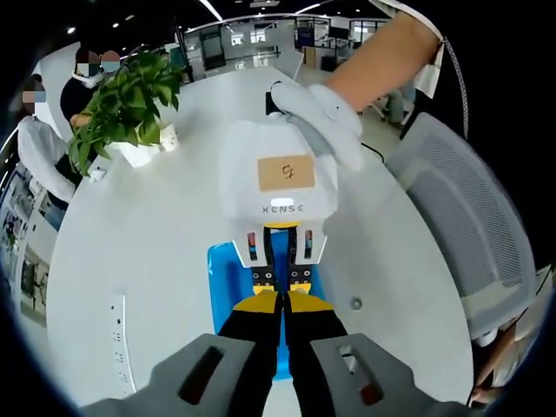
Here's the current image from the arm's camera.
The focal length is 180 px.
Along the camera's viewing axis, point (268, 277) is 7 inches out.
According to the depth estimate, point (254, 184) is 3 inches from the camera.
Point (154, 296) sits 8 inches from the camera.
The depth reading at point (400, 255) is 9 inches.
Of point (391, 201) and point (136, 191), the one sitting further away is point (136, 191).
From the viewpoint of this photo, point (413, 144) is 12 inches away.
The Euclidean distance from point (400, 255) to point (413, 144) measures 9 inches.
